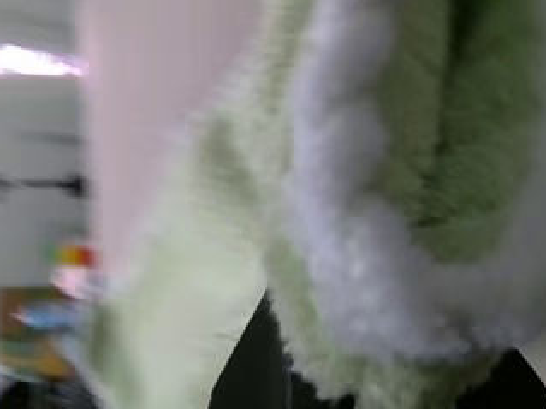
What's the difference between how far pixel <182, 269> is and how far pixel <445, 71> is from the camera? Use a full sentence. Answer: How much farther pixel <182, 269> is than pixel <445, 71> from the camera: 14.3 cm.
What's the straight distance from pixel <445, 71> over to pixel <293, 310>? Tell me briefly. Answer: Straight-line distance, pixel <445, 71> to pixel <293, 310>: 3.2 cm.
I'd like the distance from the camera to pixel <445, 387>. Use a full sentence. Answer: The distance from the camera to pixel <445, 387> comes out to 6.3 cm.
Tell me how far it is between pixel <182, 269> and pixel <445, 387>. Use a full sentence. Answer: Going straight from pixel <182, 269> to pixel <445, 387> covers 16.0 cm.
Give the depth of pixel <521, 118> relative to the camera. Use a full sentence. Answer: The z-distance from the camera to pixel <521, 118> is 7.2 cm.
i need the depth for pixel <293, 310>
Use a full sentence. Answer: Relative to the camera, pixel <293, 310> sits at a depth of 6.5 cm.
